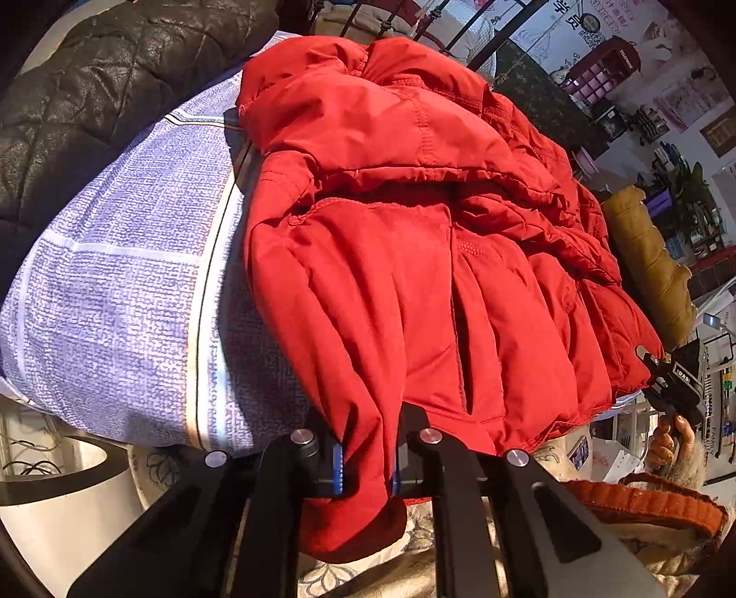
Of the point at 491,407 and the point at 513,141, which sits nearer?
the point at 491,407

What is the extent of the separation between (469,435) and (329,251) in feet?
0.366

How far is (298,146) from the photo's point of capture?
4.86 inches

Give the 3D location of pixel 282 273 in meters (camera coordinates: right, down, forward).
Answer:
(-0.030, -0.012, 0.094)

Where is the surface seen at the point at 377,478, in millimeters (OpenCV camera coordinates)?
(3, 54, 76)

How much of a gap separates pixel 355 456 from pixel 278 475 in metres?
0.027

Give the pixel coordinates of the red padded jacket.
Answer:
(414, 257)

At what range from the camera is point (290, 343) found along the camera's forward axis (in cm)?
9.0

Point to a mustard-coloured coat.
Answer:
[649,267]

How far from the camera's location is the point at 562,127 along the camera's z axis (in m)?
1.946

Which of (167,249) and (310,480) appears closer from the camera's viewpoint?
(310,480)

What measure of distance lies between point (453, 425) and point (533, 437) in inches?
2.88

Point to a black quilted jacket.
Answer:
[87,106]

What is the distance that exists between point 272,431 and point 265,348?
4.4 centimetres

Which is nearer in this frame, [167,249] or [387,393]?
[387,393]

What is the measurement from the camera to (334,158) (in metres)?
0.128

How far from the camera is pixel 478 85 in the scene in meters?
0.178

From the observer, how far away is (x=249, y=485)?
66 millimetres

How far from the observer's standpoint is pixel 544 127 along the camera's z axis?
78.85 inches

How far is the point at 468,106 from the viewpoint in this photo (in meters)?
0.188

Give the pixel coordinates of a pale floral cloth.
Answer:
[414,566]

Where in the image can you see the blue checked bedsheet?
[123,294]
